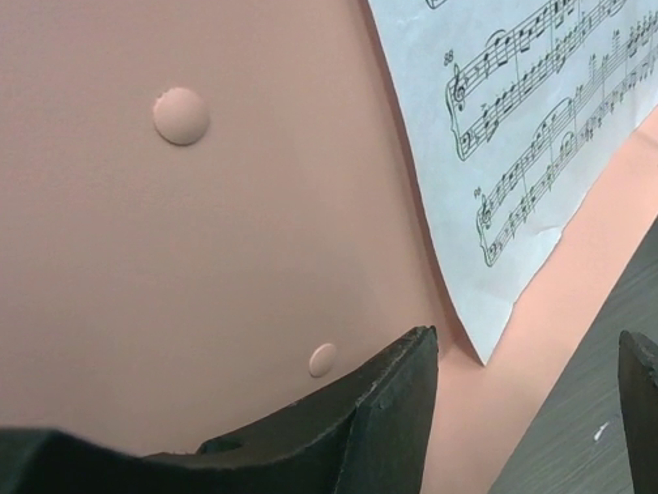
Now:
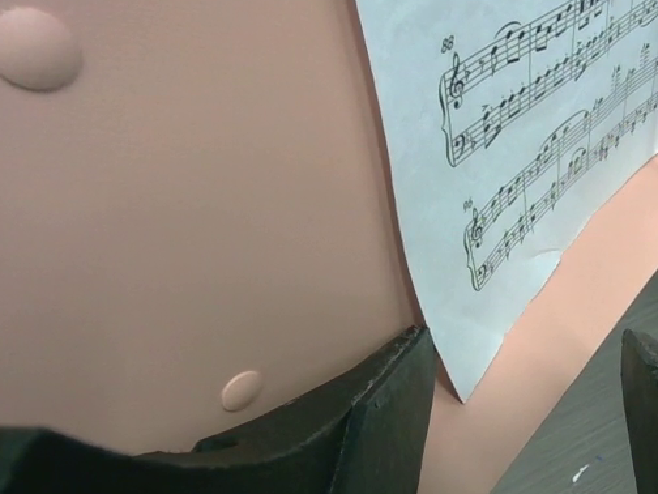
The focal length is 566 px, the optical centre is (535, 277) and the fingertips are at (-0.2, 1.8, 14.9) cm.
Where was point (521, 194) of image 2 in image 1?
[521, 178]
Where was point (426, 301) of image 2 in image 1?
[448, 277]
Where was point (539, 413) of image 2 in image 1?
[547, 383]
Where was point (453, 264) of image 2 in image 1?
[469, 244]
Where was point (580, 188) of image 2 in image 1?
[572, 168]
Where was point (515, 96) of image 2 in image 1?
[507, 93]
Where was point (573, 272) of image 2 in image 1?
[573, 245]
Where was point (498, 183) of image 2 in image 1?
[500, 171]
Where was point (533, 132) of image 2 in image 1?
[526, 123]
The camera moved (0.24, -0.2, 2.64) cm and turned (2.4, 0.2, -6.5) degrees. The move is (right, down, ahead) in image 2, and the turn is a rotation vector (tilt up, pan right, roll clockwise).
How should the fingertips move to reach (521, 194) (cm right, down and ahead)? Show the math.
Same point in image 1: (521, 178)
Lens distortion: small
With the camera's turn undone = (521, 178) rotated by (-2.4, -0.2, 6.5) degrees = (529, 201)
Shift in x = 529 - 521 = 8 px, too small to triangulate
Depth ≈ 16.0 cm
Right of the camera = (x - centre x) · depth / focal length = (521 - 535) · 16.0 / 566 = -0.4 cm
Down from the camera = (y - centre y) · depth / focal length = (194 - 277) · 16.0 / 566 = -2.3 cm
Offset = (right, down, depth) - fingertips = (-0.4, -2.3, 16.0) - (-0.2, 1.8, 14.9) = (-0.2, -4.1, 1.1) cm
Is that point where the fingertips would close? no
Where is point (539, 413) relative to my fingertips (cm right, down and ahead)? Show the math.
Same point in image 1: (547, 383)
Lens distortion: small
With the camera's turn undone = (547, 383) rotated by (-2.4, -0.2, 6.5) degrees = (532, 408)
Shift in x = 532 - 539 = -7 px, too small to triangulate
Depth ≈ 16.1 cm
Right of the camera = (x - centre x) · depth / focal length = (539 - 535) · 16.1 / 566 = 0.1 cm
Down from the camera = (y - centre y) · depth / focal length = (413 - 277) · 16.1 / 566 = 3.9 cm
Offset = (right, down, depth) - fingertips = (0.1, 3.9, 16.1) - (-0.2, 1.8, 14.9) = (0.3, 2.1, 1.2) cm
Is that point where the fingertips would close? no
